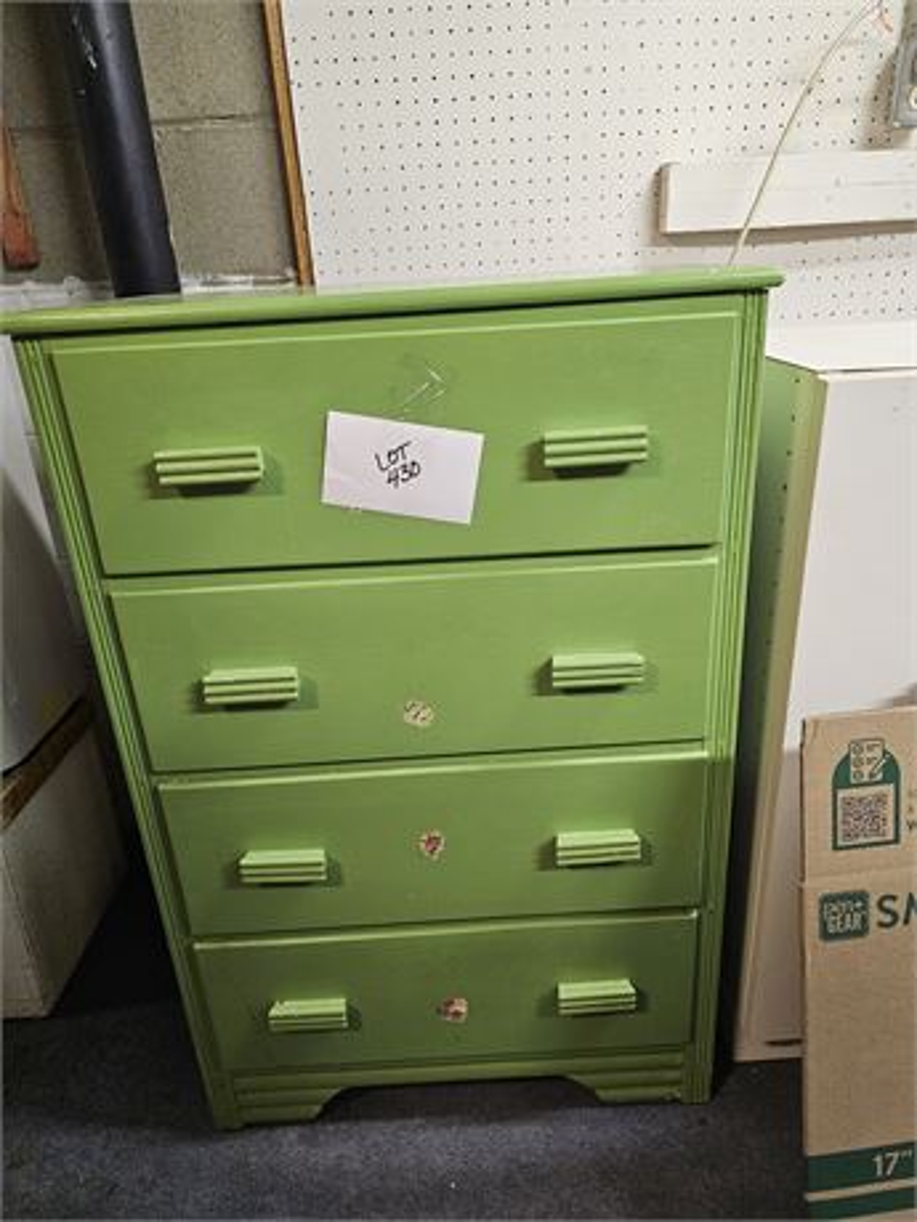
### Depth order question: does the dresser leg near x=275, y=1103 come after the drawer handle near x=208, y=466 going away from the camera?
Yes.

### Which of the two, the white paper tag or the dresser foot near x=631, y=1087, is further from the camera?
The dresser foot.

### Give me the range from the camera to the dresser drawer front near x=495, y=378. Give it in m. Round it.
0.92 meters.

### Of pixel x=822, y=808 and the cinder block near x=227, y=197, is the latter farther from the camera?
Yes.

